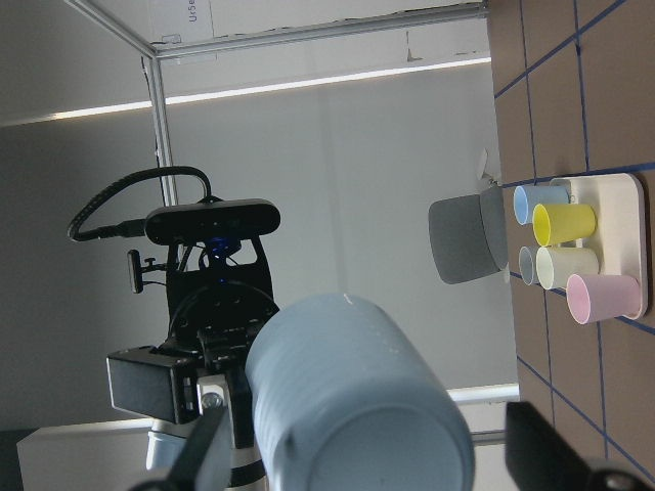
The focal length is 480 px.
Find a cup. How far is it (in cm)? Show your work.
Position in the image: (597, 297)
Opposite edges: (604, 275), (604, 318)
Span in the image = 318 − 275 = 43 px
Real span ≈ 6.3 cm
Distance = focal length × real span ÷ span in the image = 480 × 6.3 ÷ 43 = 70.3 cm
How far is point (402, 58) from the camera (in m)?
2.422
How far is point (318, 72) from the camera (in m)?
2.465
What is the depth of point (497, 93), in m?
1.243
